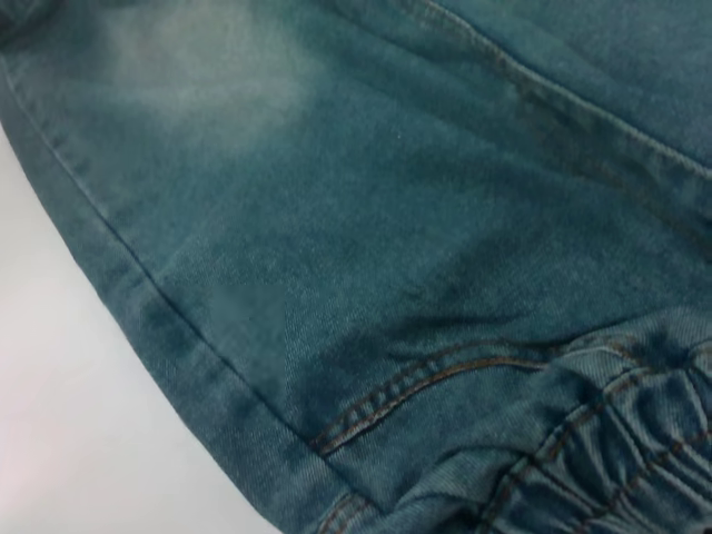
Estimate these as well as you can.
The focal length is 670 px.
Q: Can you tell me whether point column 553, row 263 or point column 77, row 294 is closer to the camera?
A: Point column 553, row 263.
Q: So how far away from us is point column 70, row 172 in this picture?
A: 34.8 centimeters.
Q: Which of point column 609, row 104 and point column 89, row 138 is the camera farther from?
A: Point column 89, row 138.
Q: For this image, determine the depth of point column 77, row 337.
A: 29.8 centimeters.
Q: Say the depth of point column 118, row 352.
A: 28.6 centimeters.
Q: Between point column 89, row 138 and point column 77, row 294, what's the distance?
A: 9.2 centimeters.
